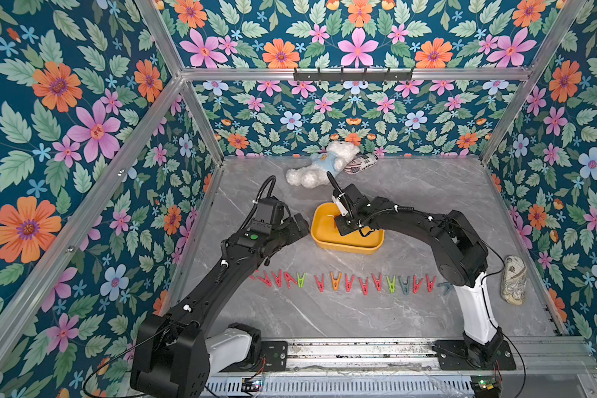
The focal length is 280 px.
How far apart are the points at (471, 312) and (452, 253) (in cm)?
17.5
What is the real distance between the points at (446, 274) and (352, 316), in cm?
38.0
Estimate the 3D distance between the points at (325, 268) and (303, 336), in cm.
20.7
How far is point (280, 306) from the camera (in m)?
0.85
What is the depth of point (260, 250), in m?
0.59
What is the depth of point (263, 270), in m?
0.91
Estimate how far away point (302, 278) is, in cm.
88.0
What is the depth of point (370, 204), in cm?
74.6
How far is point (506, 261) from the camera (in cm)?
90.3
